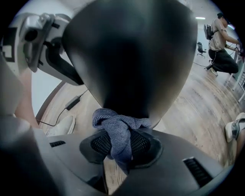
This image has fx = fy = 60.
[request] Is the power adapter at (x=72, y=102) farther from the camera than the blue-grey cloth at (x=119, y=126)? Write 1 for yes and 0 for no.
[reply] 1
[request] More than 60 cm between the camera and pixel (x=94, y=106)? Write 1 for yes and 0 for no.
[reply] 0
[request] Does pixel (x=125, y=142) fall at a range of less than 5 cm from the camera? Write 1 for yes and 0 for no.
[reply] 0
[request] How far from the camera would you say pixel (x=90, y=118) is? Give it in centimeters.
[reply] 24.9 cm
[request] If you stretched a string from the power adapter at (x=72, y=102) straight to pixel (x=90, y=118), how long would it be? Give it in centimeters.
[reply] 21.4 cm
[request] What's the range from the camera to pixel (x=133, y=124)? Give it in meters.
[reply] 0.080 m
